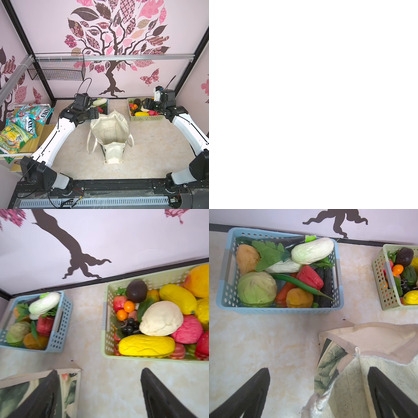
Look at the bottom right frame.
Query: Shift needed to aim at the white cabbage seen at 312,251, excluding any forward motion?
A) left by 0.9 cm, down by 7.6 cm B) left by 0.9 cm, up by 7.6 cm
Result: B) left by 0.9 cm, up by 7.6 cm
Query: In this picture, the red pepper seen at 310,278 is left of the gripper or right?
A) left B) right
Result: A) left
Query: left or right of the jaws: the green cabbage seen at 257,288
A) right B) left
Result: B) left
Query: Is the blue basket seen at 278,311 within a radius of 9 cm around the gripper fingertips?
A) No B) Yes
Result: A) No
Query: Which way, up or down in its own camera frame, should the end effector shift to point directly at the red pepper seen at 310,278?
A) down B) up
Result: B) up
Query: What forward distance along the approach axis separates the fingertips from the red pepper seen at 310,278?
A) 12.2 cm B) 25.5 cm
Result: B) 25.5 cm
